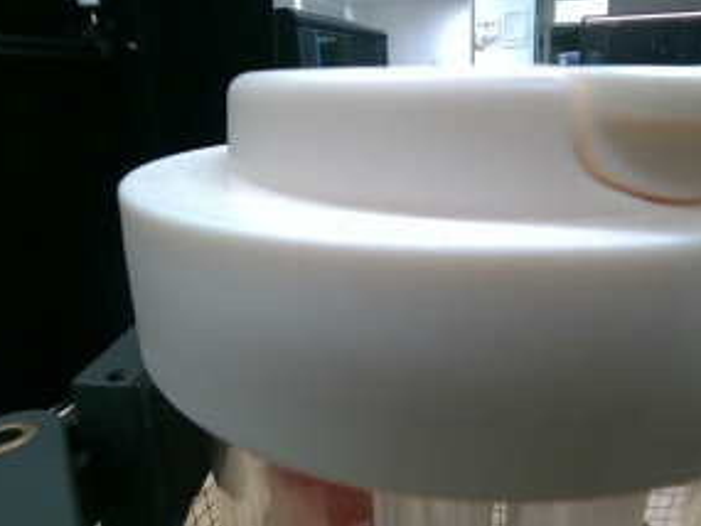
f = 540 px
Prompt: depth from camera for the surface at (143,1)
Response: About 1.32 meters from the camera.

Prompt: What's the depth of the surface at (146,453) in this frame?
Response: Depth: 0.07 meters.

Prompt: Q: distance between the surface at (143,1) and the surface at (99,158)?
Response: My estimate is 0.39 meters.

Prompt: Does the surface at (13,141) fall at a range of less than 2.5 meters from the camera? Return a boolean.
Response: true

Prompt: How far away from the viewer does the surface at (99,158) sit?
Response: About 1.41 meters.

Prompt: How far is the surface at (212,15) from me, looking through this camera?
Response: It's about 1.34 meters away.

Prompt: In this picture, how far from the camera is the surface at (193,116)?
Response: The camera is 1.44 meters from the surface at (193,116).

